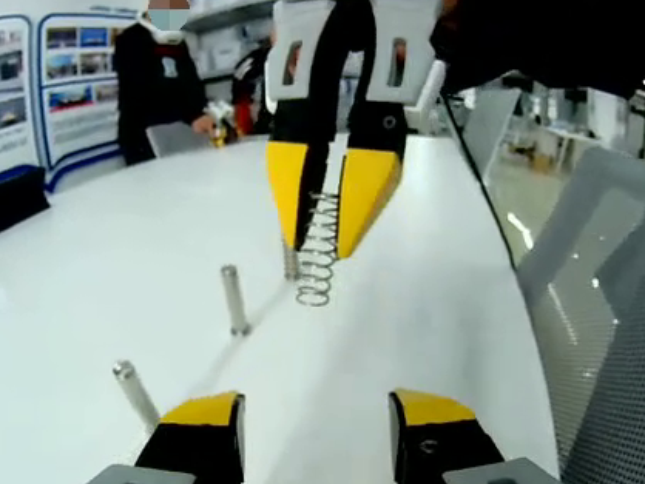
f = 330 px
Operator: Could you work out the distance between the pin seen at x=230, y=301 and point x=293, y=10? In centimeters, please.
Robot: 19.3
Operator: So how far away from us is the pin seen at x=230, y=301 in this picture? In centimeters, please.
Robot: 22.7
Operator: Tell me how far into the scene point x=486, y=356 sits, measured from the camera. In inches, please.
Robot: 8.2
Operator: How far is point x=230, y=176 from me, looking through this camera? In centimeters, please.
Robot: 76.5
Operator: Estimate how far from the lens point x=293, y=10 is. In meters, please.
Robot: 0.136
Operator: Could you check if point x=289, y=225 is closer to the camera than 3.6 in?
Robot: No
